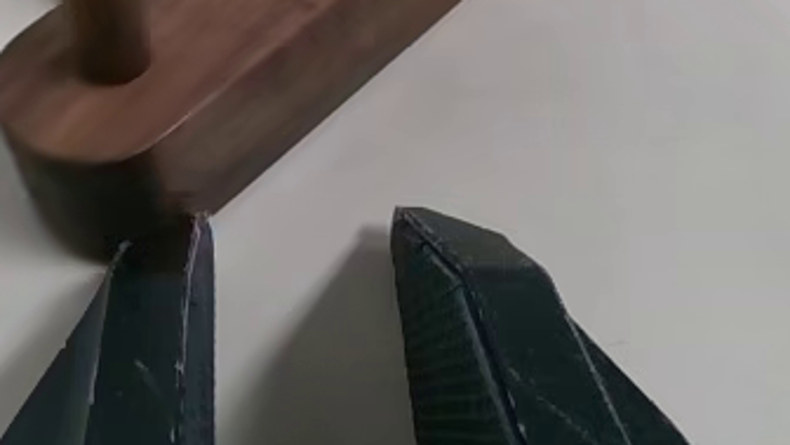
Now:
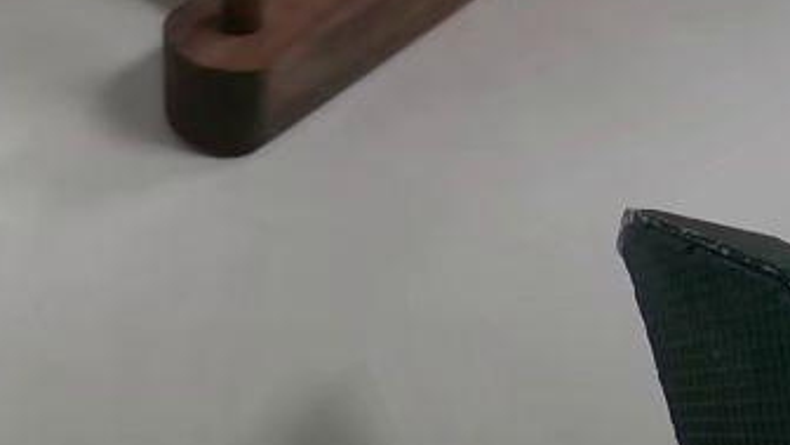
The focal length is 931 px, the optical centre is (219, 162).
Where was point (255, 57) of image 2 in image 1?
[131, 131]
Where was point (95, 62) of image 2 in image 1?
out of view
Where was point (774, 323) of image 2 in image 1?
on the gripper
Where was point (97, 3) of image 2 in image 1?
out of view
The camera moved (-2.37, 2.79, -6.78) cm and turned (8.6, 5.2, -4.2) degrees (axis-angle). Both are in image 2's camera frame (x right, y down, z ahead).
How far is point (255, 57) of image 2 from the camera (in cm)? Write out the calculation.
Same point in image 1: (131, 131)
Lens distortion: small
With the camera's turn undone = (131, 131) rotated by (-8.6, -5.2, 4.2) degrees = (41, 262)
Shift in x = 41 - 255 = -214 px
Pixels from centre = 41 - 219 = -178 px
Depth = (focal length × move right - pixels from centre × move ahead) / shift = (931 × (-2.37) - (-178) × (-6.78)) / (-214) = (-2206.47 - 1206.84) / (-214) = -3413.31 / (-214) = 16.0 cm
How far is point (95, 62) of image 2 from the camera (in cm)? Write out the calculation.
Same point in image 1: out of view, so can't triangulate
Estimated depth ≈ 19.1 cm
